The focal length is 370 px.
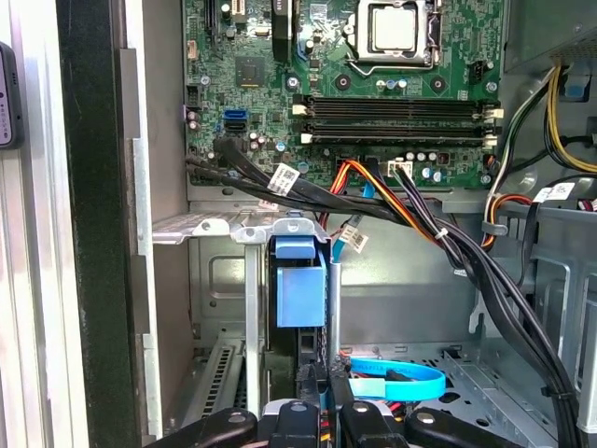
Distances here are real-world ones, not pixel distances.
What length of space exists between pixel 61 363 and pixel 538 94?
0.45 meters

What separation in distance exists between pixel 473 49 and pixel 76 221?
298 mm

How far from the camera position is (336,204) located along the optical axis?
0.23 m

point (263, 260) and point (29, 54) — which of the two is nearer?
point (263, 260)

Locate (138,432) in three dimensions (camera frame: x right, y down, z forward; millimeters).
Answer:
(-64, 82, 147)

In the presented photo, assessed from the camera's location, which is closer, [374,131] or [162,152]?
[162,152]

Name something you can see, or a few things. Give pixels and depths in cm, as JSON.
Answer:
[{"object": "disk", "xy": [300, 294], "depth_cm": 15.9}, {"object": "drive cage", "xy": [215, 227], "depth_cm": 15.1}]

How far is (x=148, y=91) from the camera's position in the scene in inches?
8.18

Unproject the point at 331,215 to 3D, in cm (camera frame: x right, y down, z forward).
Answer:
(2.4, -0.9, 26.9)

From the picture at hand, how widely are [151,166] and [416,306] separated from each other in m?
0.25

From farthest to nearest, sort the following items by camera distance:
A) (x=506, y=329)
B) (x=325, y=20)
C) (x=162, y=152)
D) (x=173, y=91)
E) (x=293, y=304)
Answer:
(x=325, y=20) > (x=173, y=91) > (x=162, y=152) > (x=506, y=329) > (x=293, y=304)

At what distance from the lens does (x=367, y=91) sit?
284 mm

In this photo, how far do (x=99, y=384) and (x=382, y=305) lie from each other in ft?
0.78

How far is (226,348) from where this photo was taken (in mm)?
301

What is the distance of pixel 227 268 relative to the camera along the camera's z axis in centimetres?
31.1

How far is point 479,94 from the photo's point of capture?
289 millimetres

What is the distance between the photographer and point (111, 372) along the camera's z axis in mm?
141

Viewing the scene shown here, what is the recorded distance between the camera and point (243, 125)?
277 millimetres
